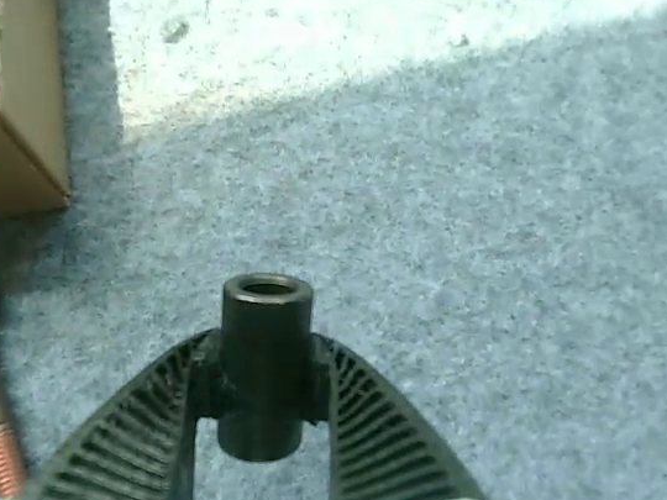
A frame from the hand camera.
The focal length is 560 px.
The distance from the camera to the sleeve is 4 inches.
